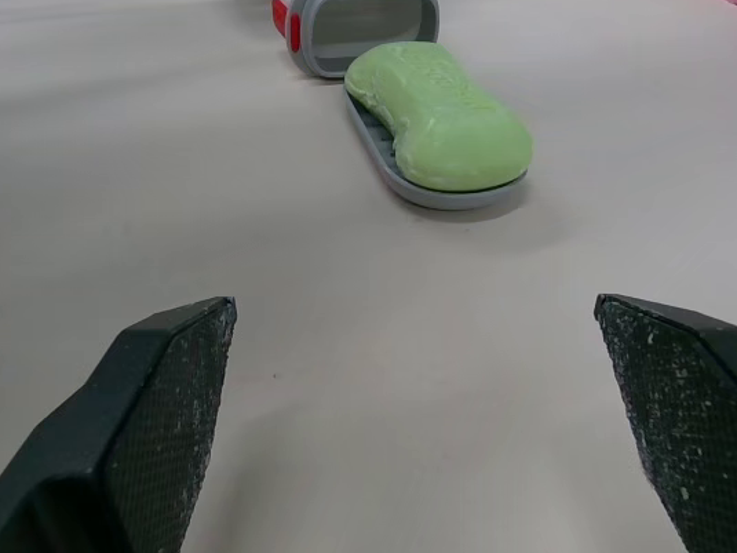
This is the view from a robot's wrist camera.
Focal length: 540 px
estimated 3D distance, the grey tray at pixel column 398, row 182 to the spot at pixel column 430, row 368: 8 cm
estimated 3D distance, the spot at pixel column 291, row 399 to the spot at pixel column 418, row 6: 23 cm
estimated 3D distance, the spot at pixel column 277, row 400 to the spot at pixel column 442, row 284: 7 cm
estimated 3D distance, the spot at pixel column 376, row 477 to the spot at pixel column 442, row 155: 11 cm
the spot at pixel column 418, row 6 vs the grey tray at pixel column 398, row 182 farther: the spot at pixel column 418, row 6
